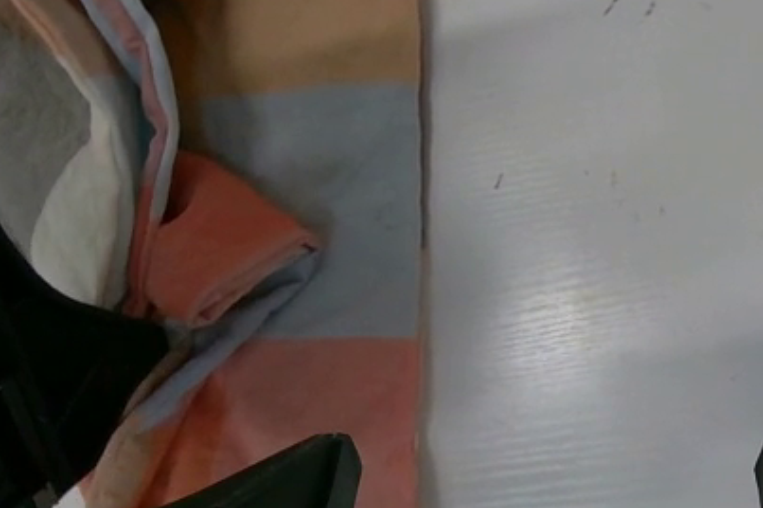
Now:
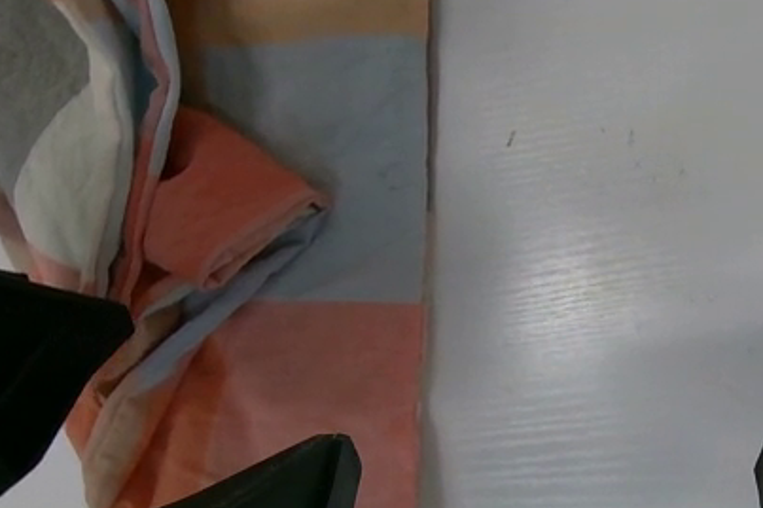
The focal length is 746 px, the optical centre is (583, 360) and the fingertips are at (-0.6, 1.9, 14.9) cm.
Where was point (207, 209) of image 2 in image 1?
[201, 249]
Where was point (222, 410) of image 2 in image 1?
[223, 446]
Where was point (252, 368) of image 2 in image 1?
[253, 404]
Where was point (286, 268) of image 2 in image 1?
[285, 306]
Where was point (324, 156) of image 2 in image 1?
[321, 198]
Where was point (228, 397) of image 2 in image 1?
[229, 433]
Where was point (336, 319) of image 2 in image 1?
[333, 354]
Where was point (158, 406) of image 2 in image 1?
[161, 444]
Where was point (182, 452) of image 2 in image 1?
[185, 488]
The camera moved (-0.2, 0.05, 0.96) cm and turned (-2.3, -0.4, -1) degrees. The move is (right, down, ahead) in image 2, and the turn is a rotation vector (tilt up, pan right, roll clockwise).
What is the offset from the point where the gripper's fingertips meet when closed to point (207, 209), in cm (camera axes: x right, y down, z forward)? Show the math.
Same point in image 1: (201, 249)
Lens distortion: small
With the camera's turn undone = (201, 249) rotated by (2.3, 0.4, 1) degrees = (207, 212)
Shift in y = 212 - 209 = 3 px, too small to triangulate
Depth ~ 26.5 cm
Right of the camera = (x - centre x) * depth / focal length = (207 - 583) * 26.5 / 746 = -13.4 cm
Down from the camera = (y - centre y) * depth / focal length = (209 - 360) * 26.5 / 746 = -5.4 cm
Offset = (right, down, depth) - fingertips = (-13.4, -5.4, 26.5) - (-0.6, 1.9, 14.9) = (-12.8, -7.3, 11.6) cm
Between the fingers? no
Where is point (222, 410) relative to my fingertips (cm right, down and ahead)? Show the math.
Same point in image 1: (223, 446)
Lens distortion: small
With the camera's turn undone = (223, 446) rotated by (2.3, 0.4, 1) degrees = (230, 409)
Shift in x = 230 - 222 = 8 px, too small to triangulate
Depth ~ 31.3 cm
Right of the camera ~ -15.3 cm
Down from the camera ~ 2.1 cm
Offset = (right, down, depth) - fingertips = (-15.3, 2.1, 31.3) - (-0.6, 1.9, 14.9) = (-14.7, 0.2, 16.4) cm
Between the fingers? no
